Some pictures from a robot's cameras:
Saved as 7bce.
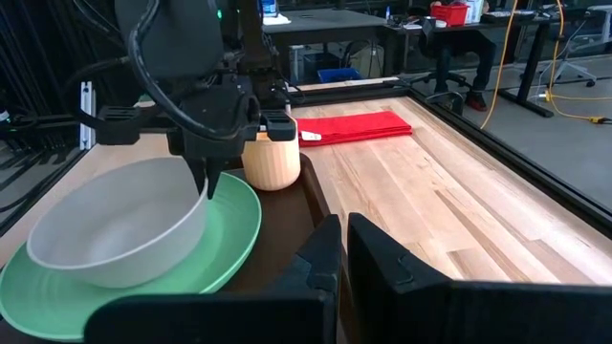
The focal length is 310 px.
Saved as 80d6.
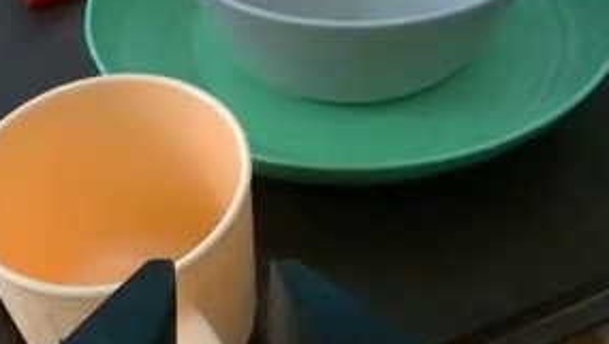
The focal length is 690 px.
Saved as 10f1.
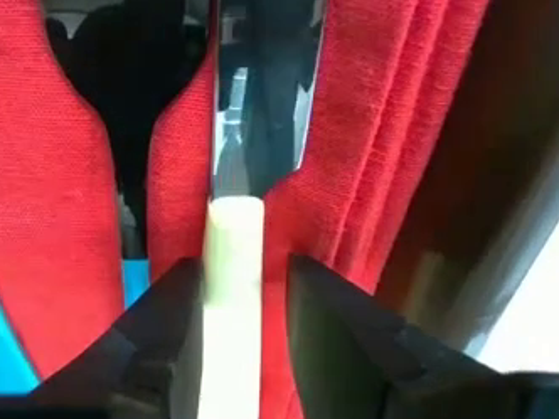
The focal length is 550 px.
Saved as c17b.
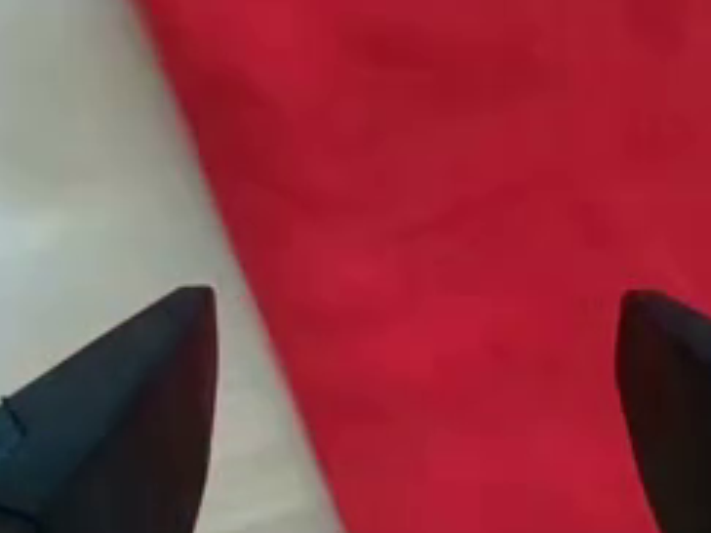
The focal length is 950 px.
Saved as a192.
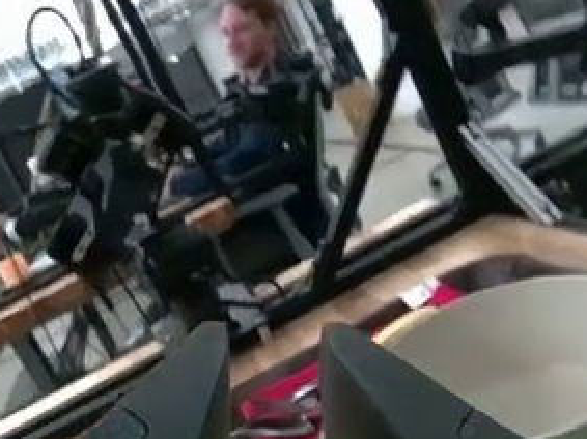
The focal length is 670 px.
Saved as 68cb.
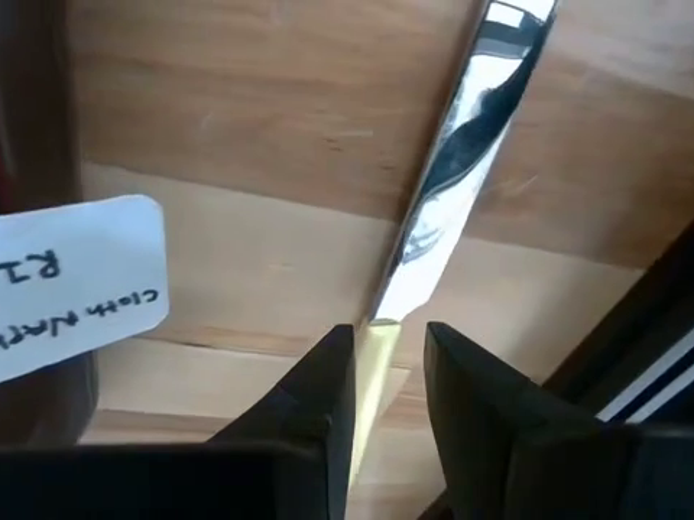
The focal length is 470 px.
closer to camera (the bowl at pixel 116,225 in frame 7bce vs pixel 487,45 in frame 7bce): bowl at pixel 116,225 in frame 7bce
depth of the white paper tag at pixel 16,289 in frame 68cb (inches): 2.9
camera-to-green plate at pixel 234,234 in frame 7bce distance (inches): 14.1
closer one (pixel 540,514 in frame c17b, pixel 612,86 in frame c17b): pixel 612,86 in frame c17b
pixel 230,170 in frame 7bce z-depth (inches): 20.0
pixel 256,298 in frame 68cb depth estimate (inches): 4.7
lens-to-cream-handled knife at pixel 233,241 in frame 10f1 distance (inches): 4.0
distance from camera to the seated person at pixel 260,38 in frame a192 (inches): 82.8
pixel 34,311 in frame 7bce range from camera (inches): 10.6
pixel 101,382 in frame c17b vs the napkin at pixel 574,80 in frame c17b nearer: pixel 101,382 in frame c17b
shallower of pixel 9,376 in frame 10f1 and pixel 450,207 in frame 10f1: pixel 450,207 in frame 10f1
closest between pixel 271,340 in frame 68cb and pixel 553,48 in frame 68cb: pixel 553,48 in frame 68cb
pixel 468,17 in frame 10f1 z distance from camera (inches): 3.3
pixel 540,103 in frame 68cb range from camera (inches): 3.5
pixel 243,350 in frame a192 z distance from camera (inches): 30.3
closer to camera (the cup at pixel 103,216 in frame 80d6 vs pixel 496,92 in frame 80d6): cup at pixel 103,216 in frame 80d6
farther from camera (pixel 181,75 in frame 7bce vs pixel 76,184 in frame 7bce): pixel 76,184 in frame 7bce
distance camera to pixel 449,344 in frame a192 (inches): 18.7
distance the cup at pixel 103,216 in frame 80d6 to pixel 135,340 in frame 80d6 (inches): 7.3
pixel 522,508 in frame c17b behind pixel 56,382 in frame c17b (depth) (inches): 3.2
